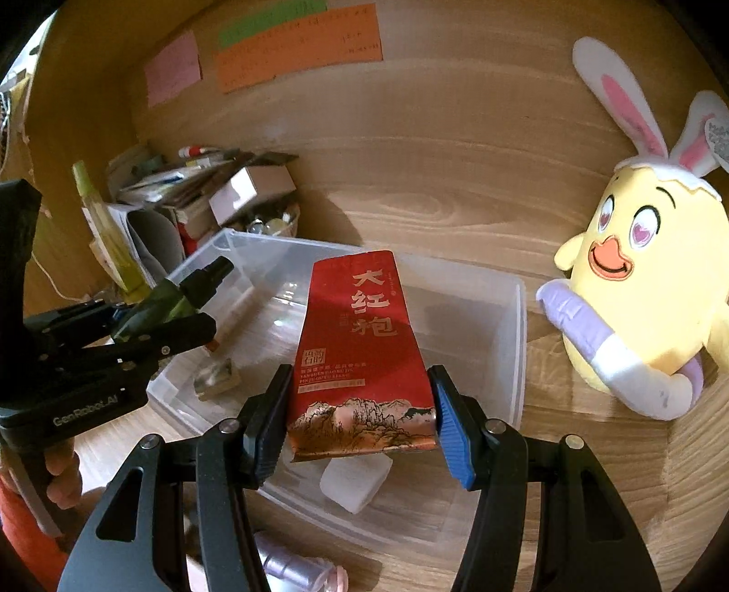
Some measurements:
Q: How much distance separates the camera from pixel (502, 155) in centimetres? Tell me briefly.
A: Pixel (502, 155) sits about 21.1 cm away.
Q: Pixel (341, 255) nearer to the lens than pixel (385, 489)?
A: no
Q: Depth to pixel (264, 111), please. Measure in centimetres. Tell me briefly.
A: Around 25.9 cm.
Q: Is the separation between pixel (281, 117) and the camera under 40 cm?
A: yes
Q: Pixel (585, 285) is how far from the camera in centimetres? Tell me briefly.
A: Roughly 15.1 cm from the viewpoint.
